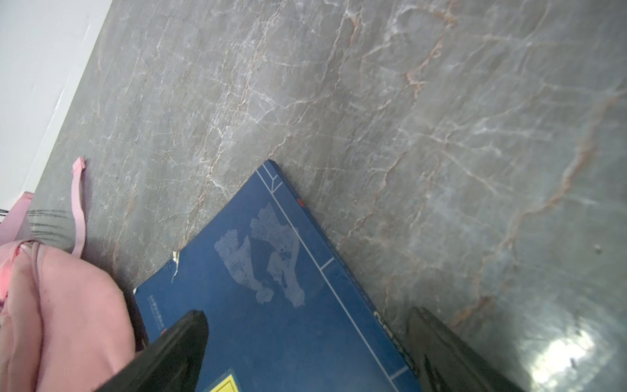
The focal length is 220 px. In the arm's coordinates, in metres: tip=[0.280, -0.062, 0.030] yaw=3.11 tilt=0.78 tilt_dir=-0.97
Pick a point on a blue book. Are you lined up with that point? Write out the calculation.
Blue book: pixel (237, 278)
Spot straight below the gripper: (318, 309)
Error right in the picture ≈ -0.052 m
Error up in the picture ≈ 0.008 m
Picture right, in the arm's axes = (cos(yaw), sin(yaw)) = (cos(3.11), sin(3.11)) = (-1.000, 0.032)
Picture up, in the arm's axes = (-sin(yaw), cos(yaw)) = (-0.032, -1.000)
Move = error right × picture right + error up × picture up = -0.052 × (-1.000, 0.032) + 0.008 × (-0.032, -1.000) = (0.052, -0.010) m
Target = tip + move = (0.280, -0.062) + (0.052, -0.010) = (0.332, -0.072) m
Distance to move = √(0.052² + (-0.010)²) = 0.053 m
Lined up (within 0.02 m)? 0.053 ≥ 0.02, so no
